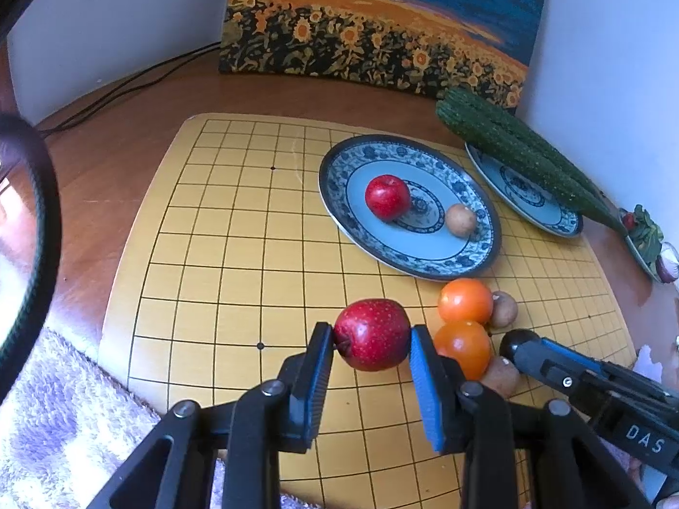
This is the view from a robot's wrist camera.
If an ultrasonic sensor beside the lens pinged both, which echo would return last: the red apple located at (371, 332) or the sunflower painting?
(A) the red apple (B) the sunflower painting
B
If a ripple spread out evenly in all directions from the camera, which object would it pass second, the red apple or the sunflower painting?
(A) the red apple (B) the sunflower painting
B
